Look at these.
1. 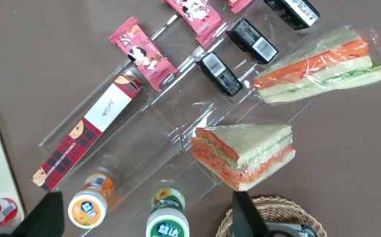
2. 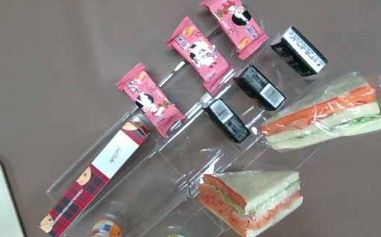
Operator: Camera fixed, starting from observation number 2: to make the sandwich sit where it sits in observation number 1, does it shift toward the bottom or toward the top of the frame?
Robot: toward the top
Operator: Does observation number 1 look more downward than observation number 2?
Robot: yes
